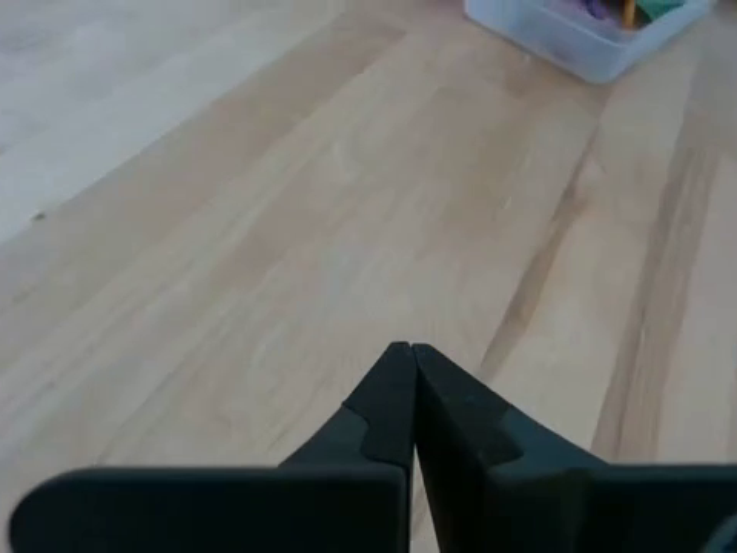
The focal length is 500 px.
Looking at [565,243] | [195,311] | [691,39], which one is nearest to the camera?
[195,311]

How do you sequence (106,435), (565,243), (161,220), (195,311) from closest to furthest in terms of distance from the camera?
(106,435) < (195,311) < (161,220) < (565,243)

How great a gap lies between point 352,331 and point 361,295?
0.018 m

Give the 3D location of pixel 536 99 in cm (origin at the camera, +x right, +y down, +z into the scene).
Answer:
(10.6, -11.2, 31.3)

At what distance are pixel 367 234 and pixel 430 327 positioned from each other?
0.054 meters

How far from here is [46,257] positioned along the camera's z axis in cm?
20.1

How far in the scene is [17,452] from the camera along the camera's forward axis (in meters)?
0.156

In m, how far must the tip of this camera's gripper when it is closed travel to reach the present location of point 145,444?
0.105

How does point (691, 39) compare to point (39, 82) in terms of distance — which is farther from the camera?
point (691, 39)

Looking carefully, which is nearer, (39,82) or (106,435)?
(106,435)

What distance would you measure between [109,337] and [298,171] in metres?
0.117

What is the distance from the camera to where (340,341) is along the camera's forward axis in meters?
0.194

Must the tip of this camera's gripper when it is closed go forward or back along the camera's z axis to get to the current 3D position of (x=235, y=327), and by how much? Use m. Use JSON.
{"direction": "forward", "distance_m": 0.083}

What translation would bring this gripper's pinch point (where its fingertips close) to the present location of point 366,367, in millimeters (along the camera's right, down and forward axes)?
(-11, 15, 79)

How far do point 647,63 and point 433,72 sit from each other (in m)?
0.169

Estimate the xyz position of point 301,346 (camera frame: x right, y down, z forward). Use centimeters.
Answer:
(-2.6, 2.7, 19.1)

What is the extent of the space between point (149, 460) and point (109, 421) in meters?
0.020

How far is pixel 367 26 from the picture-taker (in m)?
0.342

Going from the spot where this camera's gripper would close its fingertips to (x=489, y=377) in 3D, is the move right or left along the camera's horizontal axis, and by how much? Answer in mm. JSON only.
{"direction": "right", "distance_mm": 37}

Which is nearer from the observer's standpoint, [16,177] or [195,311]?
[195,311]

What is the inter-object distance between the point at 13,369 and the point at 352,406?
0.511ft

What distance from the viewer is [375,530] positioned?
1.44 inches

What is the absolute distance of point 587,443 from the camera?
0.181 metres

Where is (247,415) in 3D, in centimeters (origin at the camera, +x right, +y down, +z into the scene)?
(-4.2, 4.8, 17.2)

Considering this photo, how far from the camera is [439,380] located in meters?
0.085

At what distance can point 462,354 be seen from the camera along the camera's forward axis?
7.78 inches

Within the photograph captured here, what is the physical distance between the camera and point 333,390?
0.596 feet
